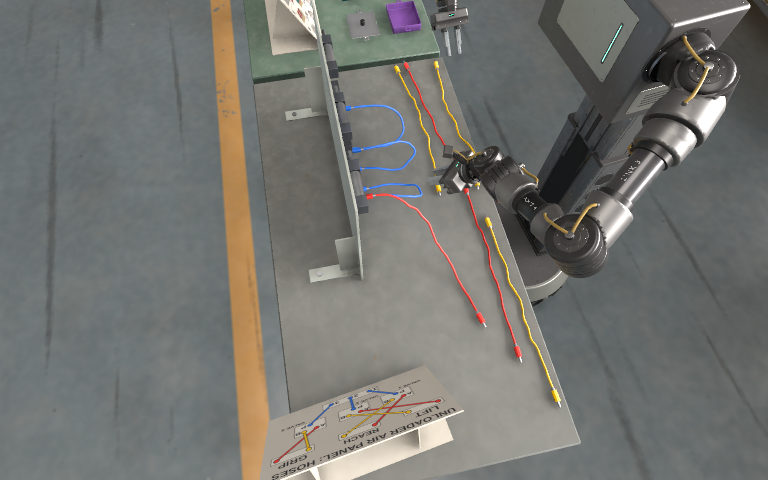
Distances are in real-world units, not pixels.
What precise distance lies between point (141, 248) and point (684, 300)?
8.507 ft

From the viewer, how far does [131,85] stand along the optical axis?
2.761m

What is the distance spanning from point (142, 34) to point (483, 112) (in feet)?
7.094

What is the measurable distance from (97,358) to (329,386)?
139.5 cm

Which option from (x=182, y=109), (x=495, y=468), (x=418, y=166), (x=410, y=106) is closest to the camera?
(x=418, y=166)

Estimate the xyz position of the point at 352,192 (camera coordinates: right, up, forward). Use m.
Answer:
(-0.068, 0.102, 1.018)

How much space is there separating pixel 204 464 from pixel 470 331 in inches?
50.78

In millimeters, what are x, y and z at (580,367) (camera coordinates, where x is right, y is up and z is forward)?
(858, -556, 2062)

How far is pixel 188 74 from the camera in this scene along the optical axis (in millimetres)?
2803

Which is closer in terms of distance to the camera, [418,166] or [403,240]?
[403,240]

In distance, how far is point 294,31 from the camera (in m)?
1.771

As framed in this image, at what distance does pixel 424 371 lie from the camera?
1204 millimetres

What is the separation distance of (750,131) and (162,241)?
10.556 ft

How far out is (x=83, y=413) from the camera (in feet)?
6.433

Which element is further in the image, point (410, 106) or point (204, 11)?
point (204, 11)

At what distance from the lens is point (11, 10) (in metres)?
3.034

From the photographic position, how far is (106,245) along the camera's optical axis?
230.2cm

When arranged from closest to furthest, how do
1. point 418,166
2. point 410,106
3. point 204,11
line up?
1. point 418,166
2. point 410,106
3. point 204,11

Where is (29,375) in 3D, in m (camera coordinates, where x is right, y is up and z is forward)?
(-1.521, -0.581, 2.027)

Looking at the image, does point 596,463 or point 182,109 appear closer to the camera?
point 596,463

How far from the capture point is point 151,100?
8.896 feet

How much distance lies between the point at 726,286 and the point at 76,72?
3.696m

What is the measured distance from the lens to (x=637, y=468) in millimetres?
1887
